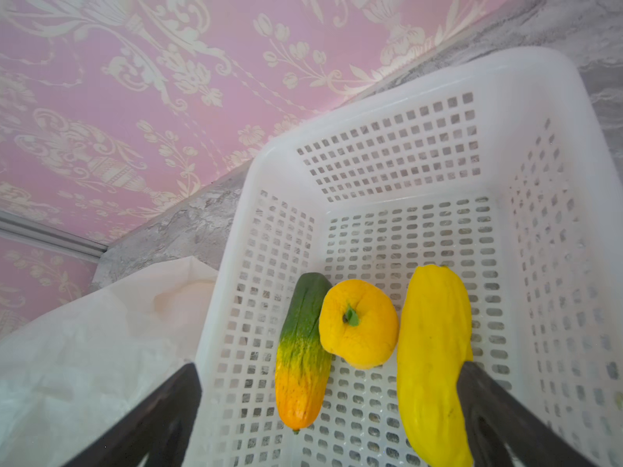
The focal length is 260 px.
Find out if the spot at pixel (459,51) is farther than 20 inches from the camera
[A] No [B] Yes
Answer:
A
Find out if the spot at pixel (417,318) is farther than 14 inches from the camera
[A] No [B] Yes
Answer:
A
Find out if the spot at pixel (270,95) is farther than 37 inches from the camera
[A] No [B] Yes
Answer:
A
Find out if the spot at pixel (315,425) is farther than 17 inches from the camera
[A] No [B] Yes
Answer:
A
